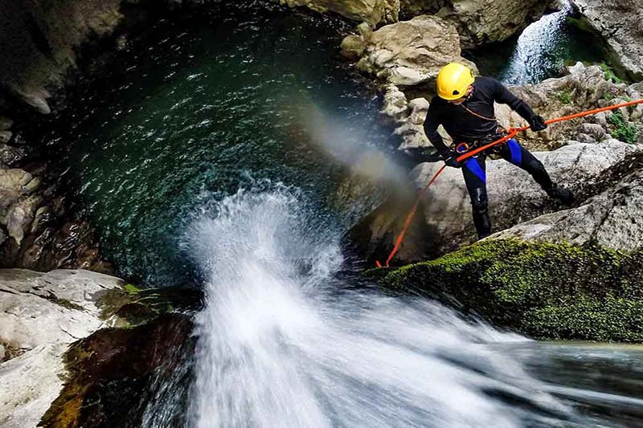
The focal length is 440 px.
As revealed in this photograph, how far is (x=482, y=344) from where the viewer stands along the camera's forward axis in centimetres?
443

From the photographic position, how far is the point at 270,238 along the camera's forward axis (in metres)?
7.46

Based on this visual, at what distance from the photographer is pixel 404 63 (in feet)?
35.2

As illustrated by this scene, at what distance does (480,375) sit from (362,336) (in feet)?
4.40

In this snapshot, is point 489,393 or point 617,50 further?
point 617,50

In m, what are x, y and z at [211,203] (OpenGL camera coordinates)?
(-2.00, 0.19, -8.04)

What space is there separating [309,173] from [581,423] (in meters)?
6.00

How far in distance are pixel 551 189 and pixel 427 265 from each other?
198cm

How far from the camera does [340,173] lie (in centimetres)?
841

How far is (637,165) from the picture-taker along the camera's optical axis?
4.83 m

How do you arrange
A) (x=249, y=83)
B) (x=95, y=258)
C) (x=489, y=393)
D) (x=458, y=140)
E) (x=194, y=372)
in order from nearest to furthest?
(x=489, y=393), (x=194, y=372), (x=458, y=140), (x=95, y=258), (x=249, y=83)

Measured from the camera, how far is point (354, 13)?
12828mm

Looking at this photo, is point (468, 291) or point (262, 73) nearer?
point (468, 291)

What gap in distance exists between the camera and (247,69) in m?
11.2

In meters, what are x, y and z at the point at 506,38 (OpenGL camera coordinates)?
(5.84, 5.52, -13.91)

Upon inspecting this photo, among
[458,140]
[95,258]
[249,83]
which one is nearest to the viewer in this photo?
[458,140]

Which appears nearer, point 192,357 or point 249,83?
point 192,357

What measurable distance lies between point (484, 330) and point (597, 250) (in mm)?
1308

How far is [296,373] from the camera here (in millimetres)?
4797

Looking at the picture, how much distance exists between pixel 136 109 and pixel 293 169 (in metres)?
4.28

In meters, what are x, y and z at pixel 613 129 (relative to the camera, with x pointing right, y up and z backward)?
(5.73, 1.65, -8.66)

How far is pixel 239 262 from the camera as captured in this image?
279 inches

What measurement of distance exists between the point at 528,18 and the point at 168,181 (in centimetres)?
1249
